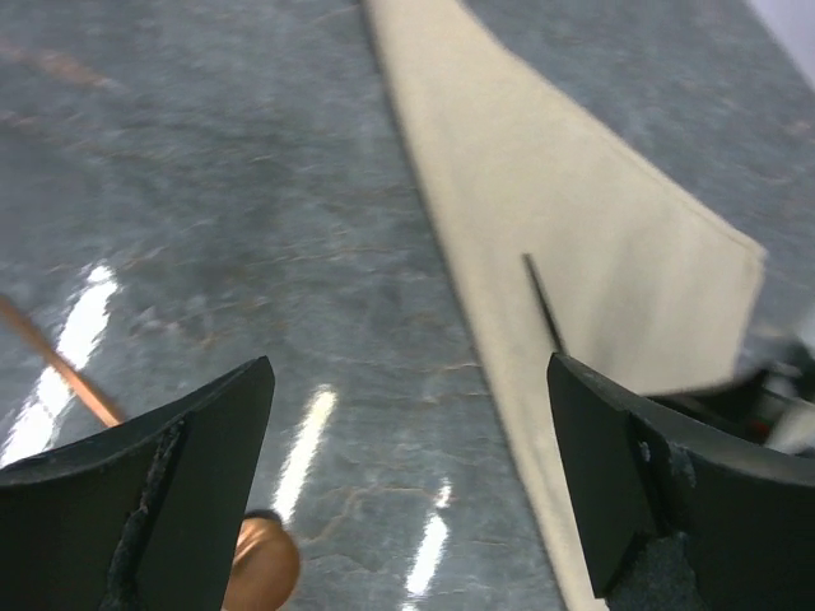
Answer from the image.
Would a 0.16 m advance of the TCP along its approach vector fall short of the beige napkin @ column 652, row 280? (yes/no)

Yes.

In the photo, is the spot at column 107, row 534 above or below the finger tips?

Below.

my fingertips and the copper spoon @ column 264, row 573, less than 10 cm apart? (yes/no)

No.

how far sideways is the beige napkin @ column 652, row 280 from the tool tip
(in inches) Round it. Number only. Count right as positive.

8

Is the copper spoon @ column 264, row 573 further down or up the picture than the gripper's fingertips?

Down.

